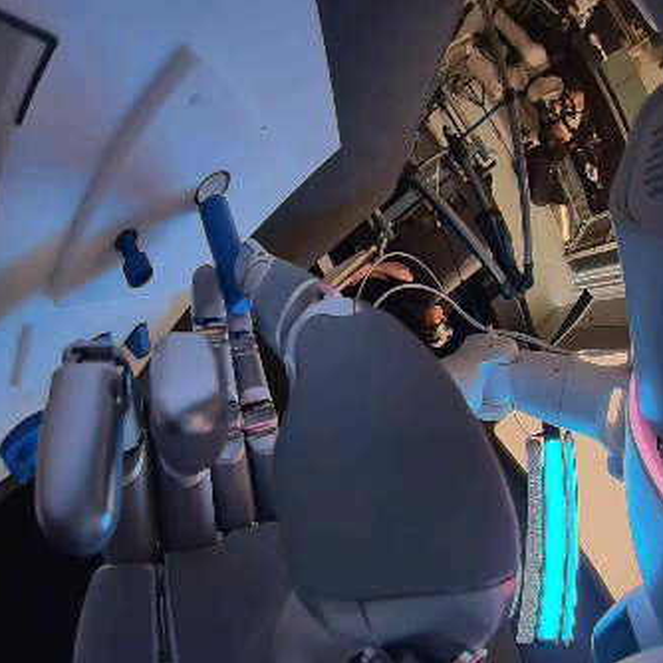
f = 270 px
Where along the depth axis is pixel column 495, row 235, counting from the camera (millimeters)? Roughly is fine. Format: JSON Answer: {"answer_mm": 598}
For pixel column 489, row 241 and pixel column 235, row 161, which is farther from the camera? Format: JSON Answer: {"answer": "pixel column 489, row 241"}
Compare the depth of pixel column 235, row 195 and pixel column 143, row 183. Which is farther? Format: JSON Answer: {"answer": "pixel column 235, row 195"}
